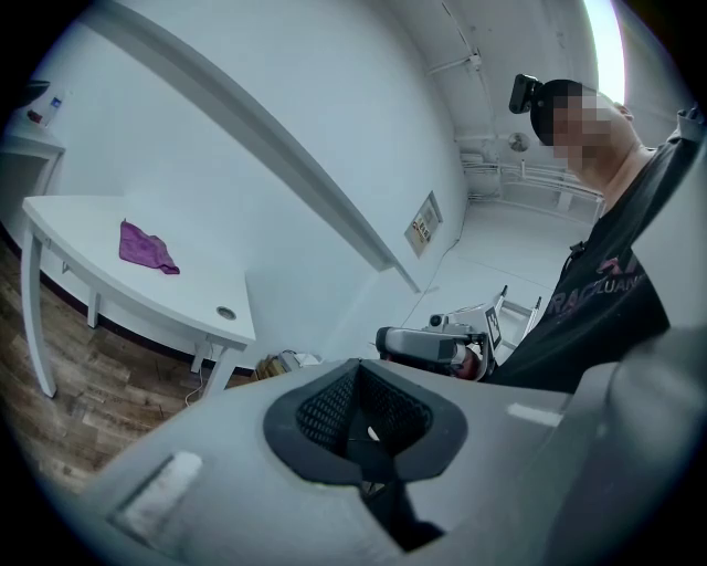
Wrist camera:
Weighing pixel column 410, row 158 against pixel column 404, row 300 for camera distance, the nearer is pixel column 410, row 158.
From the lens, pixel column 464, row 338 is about 165 millimeters away.
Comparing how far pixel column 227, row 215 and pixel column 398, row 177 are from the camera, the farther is pixel column 398, row 177.
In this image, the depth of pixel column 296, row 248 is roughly 984 millimeters.
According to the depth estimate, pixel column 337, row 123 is 710 millimeters from the camera.
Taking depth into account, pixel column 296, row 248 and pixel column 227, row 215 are 431 millimeters apart.
